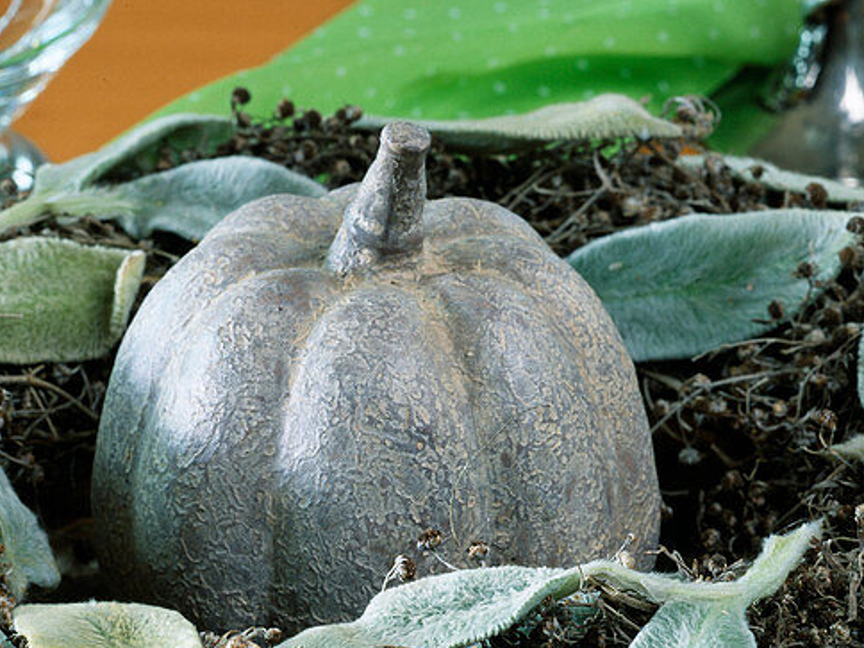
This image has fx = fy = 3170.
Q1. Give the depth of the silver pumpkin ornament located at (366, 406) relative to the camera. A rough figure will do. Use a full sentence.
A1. Looking through the camera, the silver pumpkin ornament located at (366, 406) is about 52 cm away.

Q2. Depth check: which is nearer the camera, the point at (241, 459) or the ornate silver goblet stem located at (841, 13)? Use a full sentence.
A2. Between the ornate silver goblet stem located at (841, 13) and the point at (241, 459), the nearer to the camera turns out to be the point at (241, 459).

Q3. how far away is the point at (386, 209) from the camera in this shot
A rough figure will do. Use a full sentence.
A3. In this image, the depth of the point at (386, 209) is roughly 53 cm.

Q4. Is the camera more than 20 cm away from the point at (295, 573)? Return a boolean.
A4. True

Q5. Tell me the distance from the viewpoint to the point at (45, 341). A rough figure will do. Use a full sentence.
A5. Along the camera's viewing axis, the point at (45, 341) is 57 cm out.

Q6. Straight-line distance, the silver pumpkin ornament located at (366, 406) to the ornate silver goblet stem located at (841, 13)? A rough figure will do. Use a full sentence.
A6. The 3D distance between the silver pumpkin ornament located at (366, 406) and the ornate silver goblet stem located at (841, 13) comes to 30 cm.

